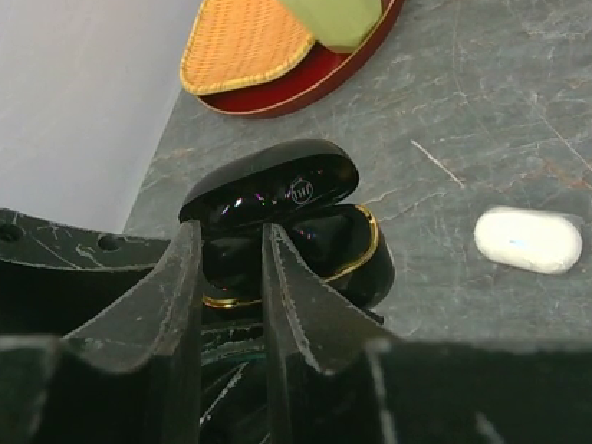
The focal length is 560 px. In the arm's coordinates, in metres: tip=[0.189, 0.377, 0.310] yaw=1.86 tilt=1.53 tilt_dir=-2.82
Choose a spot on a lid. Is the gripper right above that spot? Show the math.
Lid: pixel (292, 177)
Spot straight below the gripper: (537, 429)
Error right in the image ~ 0.014 m, ignoring height (the point only appears left of the landing spot because of the viewpoint)
Error up in the image ~ 0.017 m
Image right, in the arm's axes = (cos(yaw), sin(yaw)) = (cos(1.86), sin(1.86)) = (-0.285, 0.958)
Image up, in the arm's axes = (-sin(yaw), cos(yaw)) = (-0.958, -0.285)
Move = error right * image right + error up * image up = 0.014 * (-0.285, 0.958) + 0.017 * (-0.958, -0.285) = (-0.020, 0.009) m
New position = tip + move = (0.189, 0.377) + (-0.020, 0.009) = (0.169, 0.386) m
Length of the move = sqrt((-0.020)**2 + 0.009**2) = 0.022 m
Lined up (within 0.02 m)? 0.022 >= 0.02, so no
